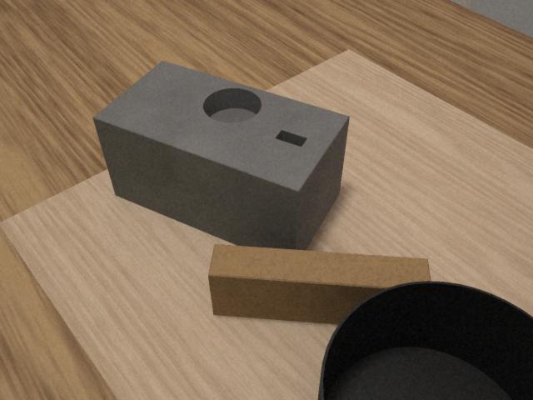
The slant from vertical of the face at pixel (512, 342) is 2°.
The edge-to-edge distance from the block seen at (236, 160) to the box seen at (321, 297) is 0.7 inches.
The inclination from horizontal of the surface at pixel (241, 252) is 0°.
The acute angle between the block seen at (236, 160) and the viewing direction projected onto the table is 62°.
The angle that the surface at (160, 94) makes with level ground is 0°.
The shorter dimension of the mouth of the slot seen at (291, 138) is 0.4 inches.
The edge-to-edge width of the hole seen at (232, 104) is 1.6 inches.
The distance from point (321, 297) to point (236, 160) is 3.8 inches.
